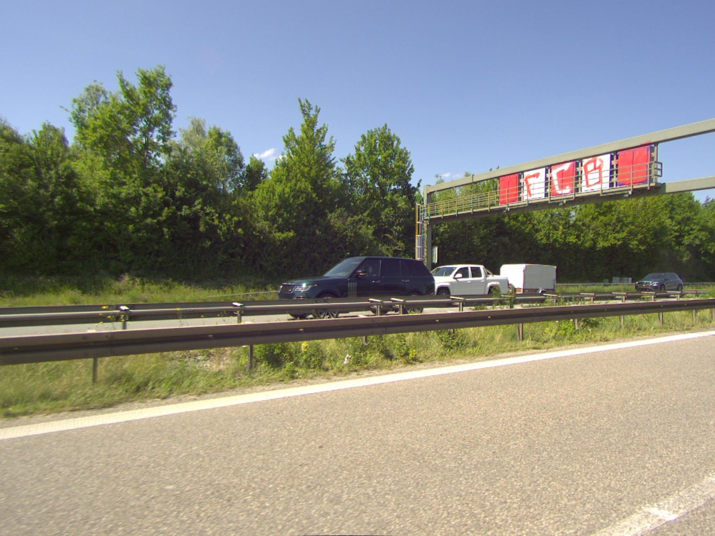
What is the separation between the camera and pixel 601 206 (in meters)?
53.2

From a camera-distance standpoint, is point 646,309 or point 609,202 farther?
point 609,202

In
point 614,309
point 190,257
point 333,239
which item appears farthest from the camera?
point 333,239

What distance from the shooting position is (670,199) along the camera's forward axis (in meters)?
61.3

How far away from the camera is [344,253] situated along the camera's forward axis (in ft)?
111

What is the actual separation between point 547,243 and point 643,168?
83.8ft

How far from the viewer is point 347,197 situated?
3710cm

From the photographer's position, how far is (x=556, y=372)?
6.36 metres

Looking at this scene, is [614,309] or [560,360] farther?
[614,309]

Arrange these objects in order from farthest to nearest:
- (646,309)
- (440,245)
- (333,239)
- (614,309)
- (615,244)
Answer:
1. (615,244)
2. (440,245)
3. (333,239)
4. (646,309)
5. (614,309)

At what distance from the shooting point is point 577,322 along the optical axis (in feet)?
35.2

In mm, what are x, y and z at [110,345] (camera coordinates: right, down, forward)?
(-2961, 896, 5202)

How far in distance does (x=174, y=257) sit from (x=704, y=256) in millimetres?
65645

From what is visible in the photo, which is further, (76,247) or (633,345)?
(76,247)

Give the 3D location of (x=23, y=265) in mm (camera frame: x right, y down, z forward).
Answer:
(-18589, -107, 24121)

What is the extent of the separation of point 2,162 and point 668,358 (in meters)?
30.9

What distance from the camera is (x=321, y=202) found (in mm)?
35688

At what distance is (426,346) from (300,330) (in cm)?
252

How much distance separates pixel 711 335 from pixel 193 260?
2644 cm

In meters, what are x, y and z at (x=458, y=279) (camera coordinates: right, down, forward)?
(3.26, 0.37, 14.33)

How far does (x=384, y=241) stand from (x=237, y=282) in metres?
13.8

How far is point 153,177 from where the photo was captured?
2737cm

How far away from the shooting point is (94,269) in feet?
84.2
